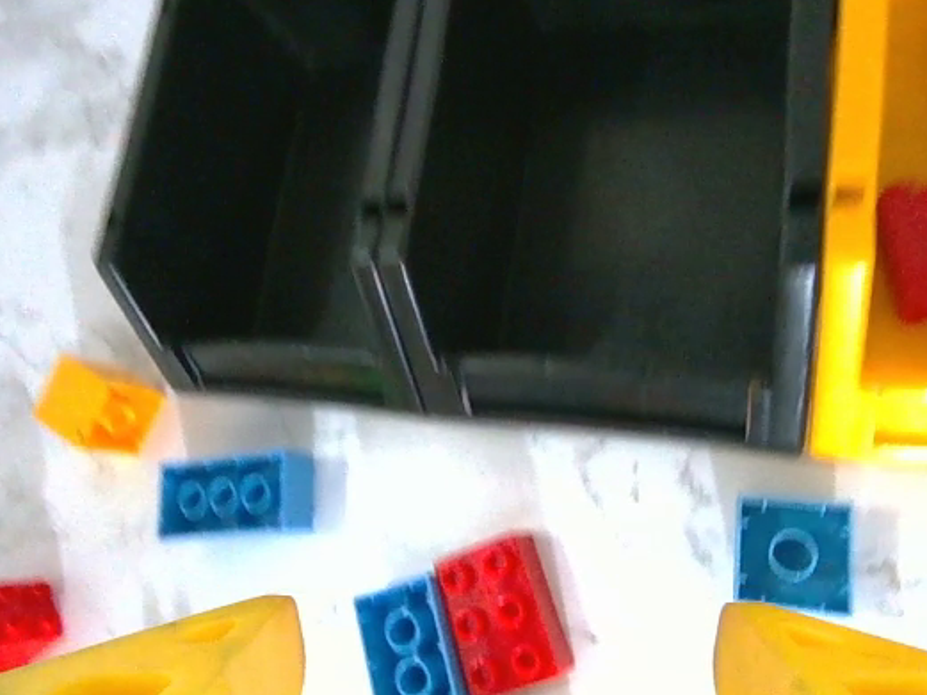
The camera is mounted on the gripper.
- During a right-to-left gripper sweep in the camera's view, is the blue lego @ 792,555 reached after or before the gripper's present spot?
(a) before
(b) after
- a
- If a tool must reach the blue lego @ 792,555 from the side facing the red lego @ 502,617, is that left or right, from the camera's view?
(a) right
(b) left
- b
